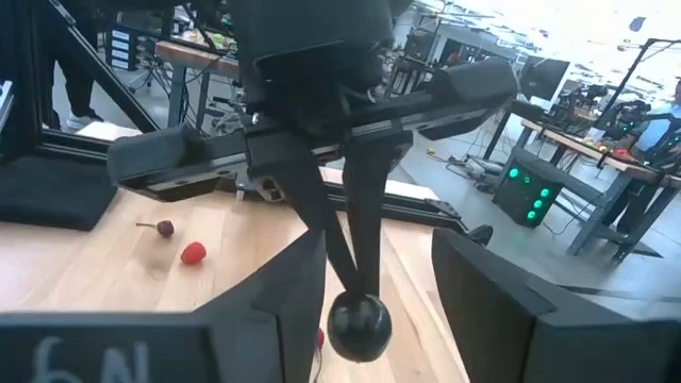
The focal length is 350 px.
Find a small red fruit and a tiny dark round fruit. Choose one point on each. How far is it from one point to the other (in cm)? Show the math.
Small red fruit: at (193, 255), depth ~ 40.0 cm
Tiny dark round fruit: at (360, 325), depth ~ 12.6 cm
Offset in the image plane ~ 18.0 cm
Depth offset = 40.0 - 12.6 = 27.4 cm
Distance = sqrt(offset in the image plane**2 + depth offset**2) = sqrt(18.0**2 + 27.4**2) = 32.8 cm
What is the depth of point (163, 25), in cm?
170.3
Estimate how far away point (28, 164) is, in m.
0.444
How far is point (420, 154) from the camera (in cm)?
430.1
